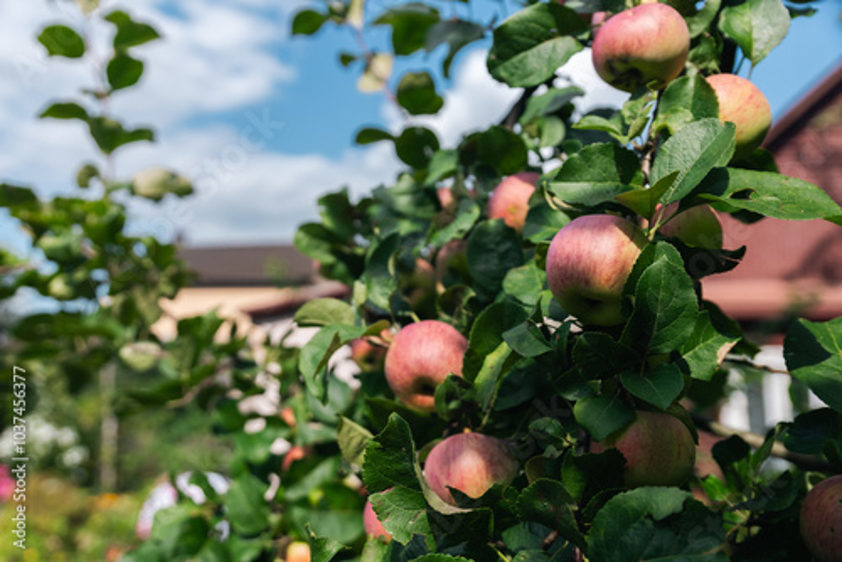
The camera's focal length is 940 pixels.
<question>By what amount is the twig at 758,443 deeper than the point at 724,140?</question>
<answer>262 millimetres</answer>
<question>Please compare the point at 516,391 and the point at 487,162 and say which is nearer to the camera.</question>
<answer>The point at 516,391</answer>
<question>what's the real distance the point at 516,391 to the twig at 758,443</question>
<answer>289 millimetres</answer>
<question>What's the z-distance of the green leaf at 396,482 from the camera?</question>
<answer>584 millimetres</answer>
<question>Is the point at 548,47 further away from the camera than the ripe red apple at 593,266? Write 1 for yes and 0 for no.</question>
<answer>1</answer>
